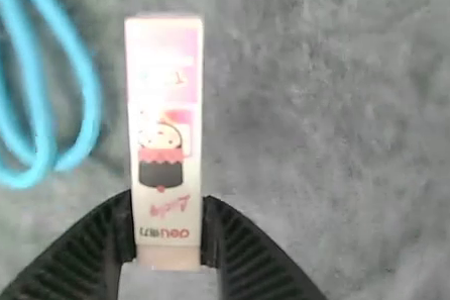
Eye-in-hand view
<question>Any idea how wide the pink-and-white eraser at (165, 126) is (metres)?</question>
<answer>0.018 metres</answer>
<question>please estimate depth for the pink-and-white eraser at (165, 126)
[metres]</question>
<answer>0.111 metres</answer>
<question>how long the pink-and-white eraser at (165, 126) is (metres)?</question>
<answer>0.068 metres</answer>
